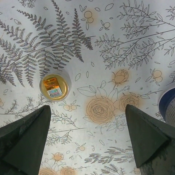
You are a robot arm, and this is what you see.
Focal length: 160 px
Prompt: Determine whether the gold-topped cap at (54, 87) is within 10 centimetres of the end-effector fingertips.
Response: yep

